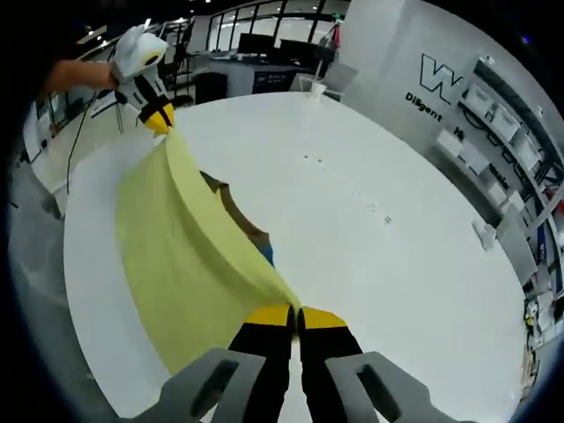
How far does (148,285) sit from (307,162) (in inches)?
14.68

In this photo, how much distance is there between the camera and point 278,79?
175.2 centimetres

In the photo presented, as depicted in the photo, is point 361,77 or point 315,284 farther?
point 361,77

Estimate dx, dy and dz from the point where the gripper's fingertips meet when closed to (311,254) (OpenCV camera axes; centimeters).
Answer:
(1.6, -0.8, 13.4)

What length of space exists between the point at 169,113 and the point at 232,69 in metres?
2.26

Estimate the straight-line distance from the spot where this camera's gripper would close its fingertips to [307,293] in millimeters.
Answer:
105

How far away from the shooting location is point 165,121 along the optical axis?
22.0cm

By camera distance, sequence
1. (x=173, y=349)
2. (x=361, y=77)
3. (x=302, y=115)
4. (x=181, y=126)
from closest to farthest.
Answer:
1. (x=173, y=349)
2. (x=181, y=126)
3. (x=302, y=115)
4. (x=361, y=77)

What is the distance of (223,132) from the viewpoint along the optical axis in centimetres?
41.5

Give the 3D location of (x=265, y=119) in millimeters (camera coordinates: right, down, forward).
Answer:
(-80, -305, 499)

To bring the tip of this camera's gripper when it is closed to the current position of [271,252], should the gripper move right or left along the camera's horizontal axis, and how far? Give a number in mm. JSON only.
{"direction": "left", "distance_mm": 39}

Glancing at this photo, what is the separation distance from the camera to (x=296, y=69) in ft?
5.68

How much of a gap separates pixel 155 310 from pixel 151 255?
2.93 inches

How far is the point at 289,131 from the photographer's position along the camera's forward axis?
472 mm

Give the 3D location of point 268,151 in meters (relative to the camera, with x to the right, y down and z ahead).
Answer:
(-0.054, -0.155, 0.393)

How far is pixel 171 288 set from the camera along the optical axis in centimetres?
17.5

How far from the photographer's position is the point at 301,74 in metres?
1.78

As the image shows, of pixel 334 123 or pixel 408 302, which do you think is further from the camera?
pixel 334 123

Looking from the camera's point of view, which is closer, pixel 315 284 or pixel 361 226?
pixel 315 284

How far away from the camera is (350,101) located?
207.7 centimetres

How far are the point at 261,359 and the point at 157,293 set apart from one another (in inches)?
7.58

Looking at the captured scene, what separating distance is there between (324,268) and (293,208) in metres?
0.11

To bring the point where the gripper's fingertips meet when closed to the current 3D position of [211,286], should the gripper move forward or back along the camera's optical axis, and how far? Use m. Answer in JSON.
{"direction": "forward", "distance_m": 0.053}

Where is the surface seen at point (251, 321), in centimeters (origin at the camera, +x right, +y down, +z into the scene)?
(-2.1, 5.2, 8.5)

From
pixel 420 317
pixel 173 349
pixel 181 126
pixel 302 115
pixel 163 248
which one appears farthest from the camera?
pixel 302 115

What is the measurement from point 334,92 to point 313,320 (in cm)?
206.6

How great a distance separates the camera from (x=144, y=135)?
36.7cm
